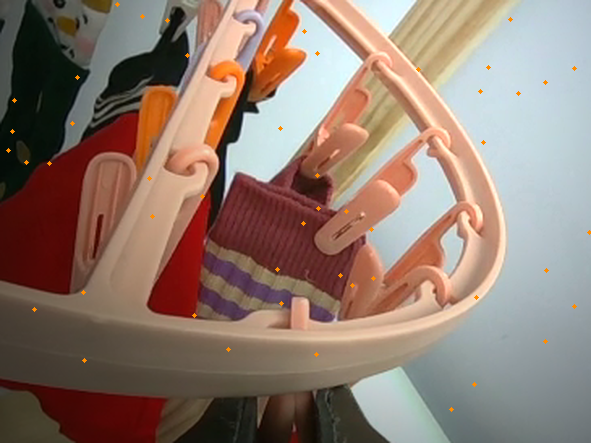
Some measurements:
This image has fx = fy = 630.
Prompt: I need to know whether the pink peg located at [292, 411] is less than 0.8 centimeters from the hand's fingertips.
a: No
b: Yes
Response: a

